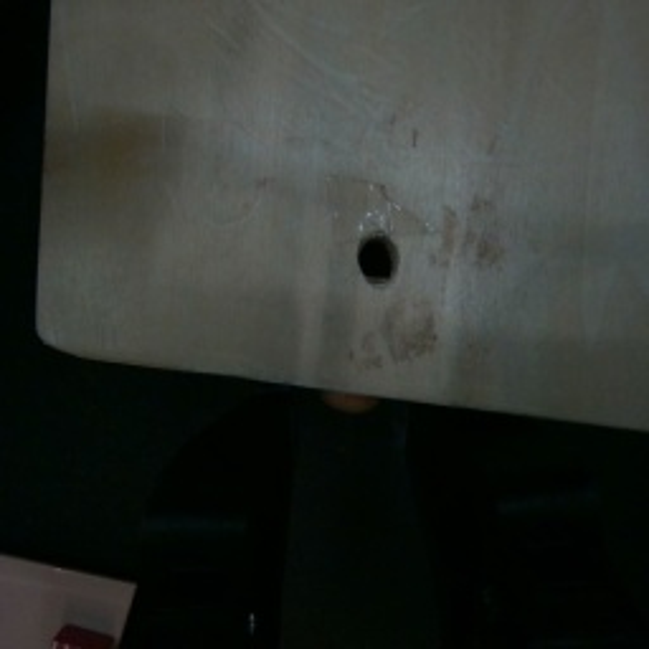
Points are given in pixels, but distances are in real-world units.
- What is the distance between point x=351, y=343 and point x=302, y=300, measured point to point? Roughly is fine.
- 12 millimetres.
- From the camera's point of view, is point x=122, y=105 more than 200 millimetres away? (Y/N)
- N.
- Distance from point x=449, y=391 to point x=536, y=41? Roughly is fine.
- 58 millimetres.
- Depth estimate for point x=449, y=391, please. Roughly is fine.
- 86 millimetres.
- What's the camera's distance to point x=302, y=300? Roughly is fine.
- 82 millimetres.
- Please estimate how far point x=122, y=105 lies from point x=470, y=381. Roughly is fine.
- 86 millimetres.
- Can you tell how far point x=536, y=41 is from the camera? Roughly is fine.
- 83 millimetres.
